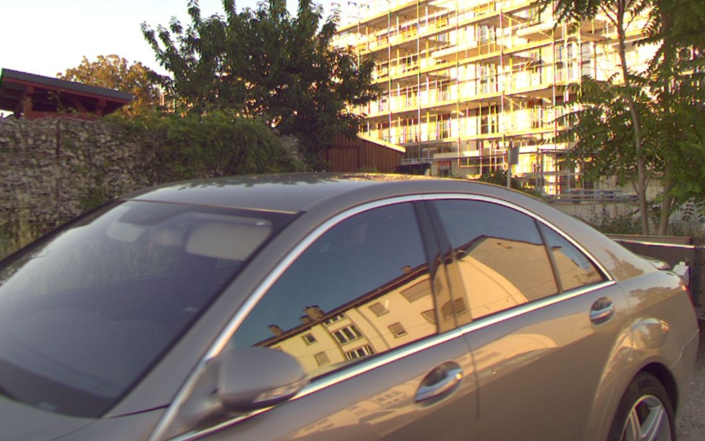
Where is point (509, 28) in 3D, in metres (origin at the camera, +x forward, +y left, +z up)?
(38.80, -8.58, 10.22)

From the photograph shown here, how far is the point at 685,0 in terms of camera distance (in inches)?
398

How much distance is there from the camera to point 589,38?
31533 millimetres

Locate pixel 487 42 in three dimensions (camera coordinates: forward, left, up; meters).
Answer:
(38.00, -7.20, 9.29)

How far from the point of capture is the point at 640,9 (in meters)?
10.6

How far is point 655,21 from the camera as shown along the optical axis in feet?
39.3

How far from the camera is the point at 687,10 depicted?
9975 millimetres

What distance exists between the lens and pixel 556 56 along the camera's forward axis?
36.4m

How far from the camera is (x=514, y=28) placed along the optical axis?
38561mm

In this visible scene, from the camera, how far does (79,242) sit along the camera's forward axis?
268cm

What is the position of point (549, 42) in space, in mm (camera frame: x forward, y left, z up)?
(33671, -9255, 8188)

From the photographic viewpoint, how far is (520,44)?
3429 centimetres
